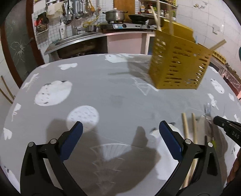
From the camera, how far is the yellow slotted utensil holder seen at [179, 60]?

I'd estimate 6.1 inches.

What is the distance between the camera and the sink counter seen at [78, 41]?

It's about 25.5 inches away.

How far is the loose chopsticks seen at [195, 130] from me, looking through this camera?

5.1 inches or so.

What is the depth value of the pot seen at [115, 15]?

Looks like 31.8 inches.

